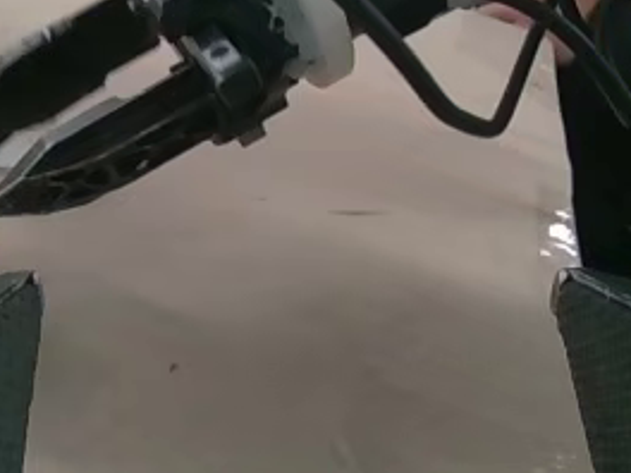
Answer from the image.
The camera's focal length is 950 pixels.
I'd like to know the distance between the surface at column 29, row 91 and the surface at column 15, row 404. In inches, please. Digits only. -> 8.9
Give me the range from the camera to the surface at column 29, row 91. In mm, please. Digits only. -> 298
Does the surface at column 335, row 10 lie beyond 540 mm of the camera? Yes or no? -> No.
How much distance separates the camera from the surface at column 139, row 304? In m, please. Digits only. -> 0.329
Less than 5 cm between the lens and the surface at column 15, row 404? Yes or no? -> No.
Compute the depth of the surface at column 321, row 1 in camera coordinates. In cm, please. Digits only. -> 26.3
